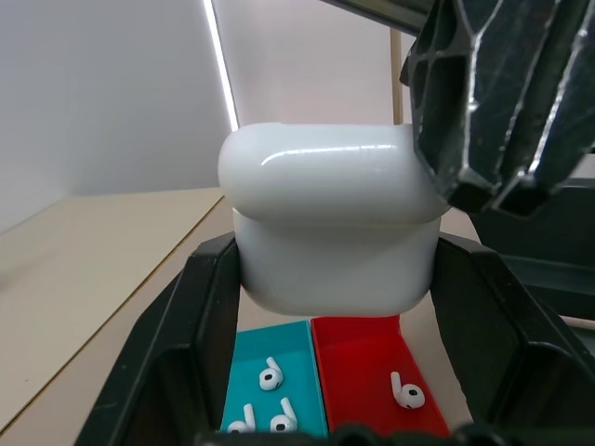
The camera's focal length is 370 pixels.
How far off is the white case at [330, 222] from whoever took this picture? 3.0 inches
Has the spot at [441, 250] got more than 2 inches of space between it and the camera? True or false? true
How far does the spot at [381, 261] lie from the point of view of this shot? 3.3 inches
